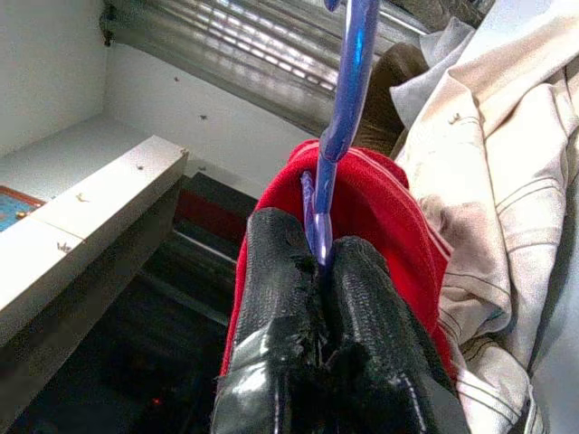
The distance from the camera to pixel <536, 394> is 7 inches.
The distance from the camera to pixel <267, 202> is 5 inches.
The distance from the camera to pixel <256, 214> is 4 inches.
The distance from the camera to pixel <528, 176> is 9 inches.
The distance from the camera to pixel <522, 275> is 8 inches.
The distance from the camera to pixel <505, 218> is 9 inches.
